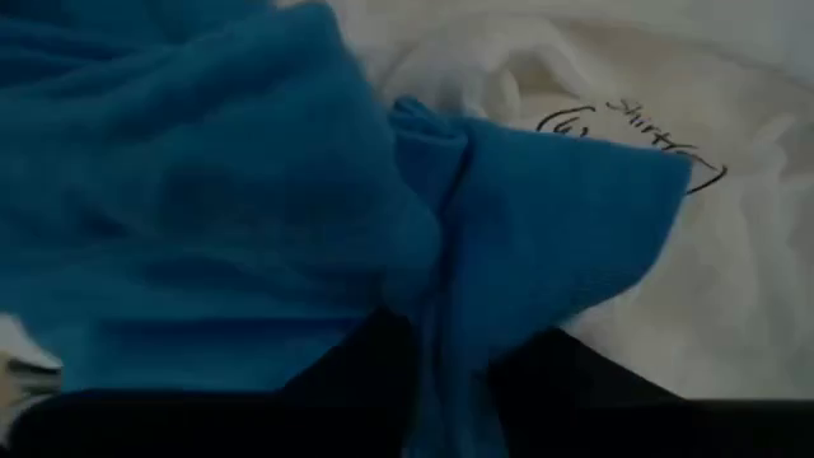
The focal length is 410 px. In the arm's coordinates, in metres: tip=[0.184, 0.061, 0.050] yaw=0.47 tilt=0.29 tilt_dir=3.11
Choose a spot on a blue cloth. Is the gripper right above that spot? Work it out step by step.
Blue cloth: pixel (235, 209)
Going straight down, the gripper lands at: (449, 301)
Error right in the image: about -0.059 m
Error up in the image: about 0.022 m
Image right, in the arm's axes = (cos(yaw), sin(yaw)) = (cos(0.47), sin(0.47)) = (0.892, 0.453)
Image up, in the arm's axes = (-sin(yaw), cos(yaw)) = (-0.453, 0.892)
Move = error right * image right + error up * image up = -0.059 * (0.892, 0.453) + 0.022 * (-0.453, 0.892) = (-0.063, -0.007) m
New position = tip + move = (0.184, 0.061) + (-0.063, -0.007) = (0.121, 0.054) m
Distance to move = sqrt((-0.063)^2 + (-0.007)^2) = 0.063 m
Lined up (within 0.02 m)? 0.063 >= 0.02, so no
